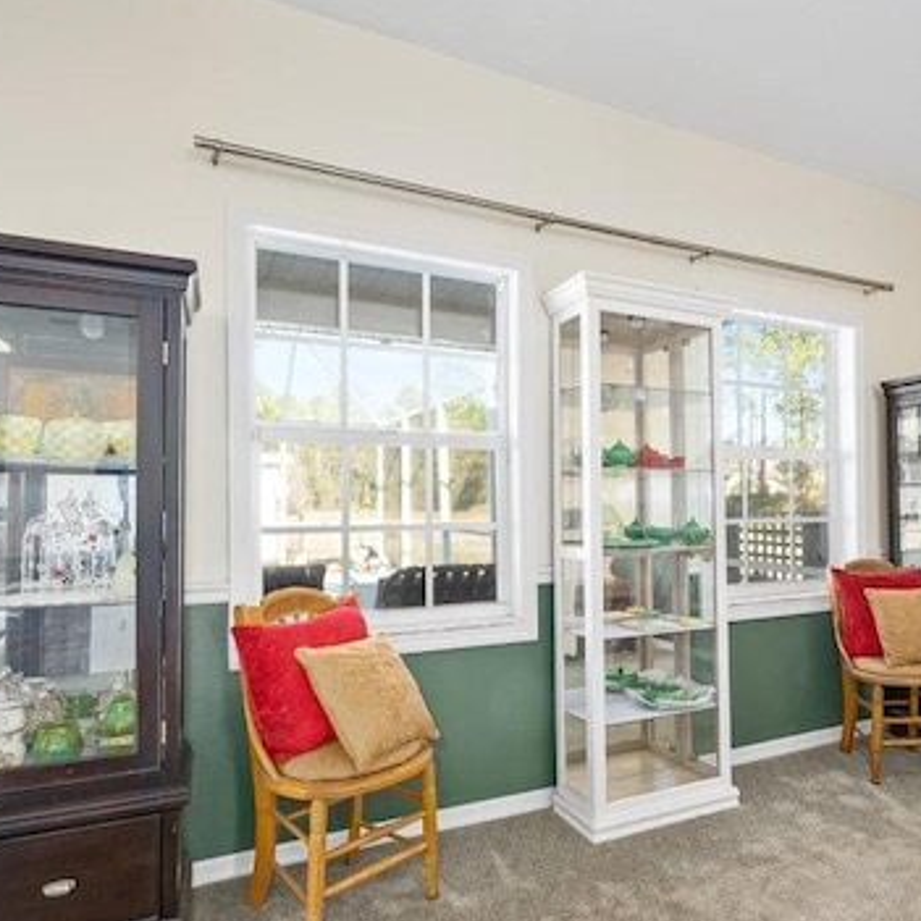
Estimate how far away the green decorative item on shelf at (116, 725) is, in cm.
196.5
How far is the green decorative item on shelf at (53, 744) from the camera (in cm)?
192.1
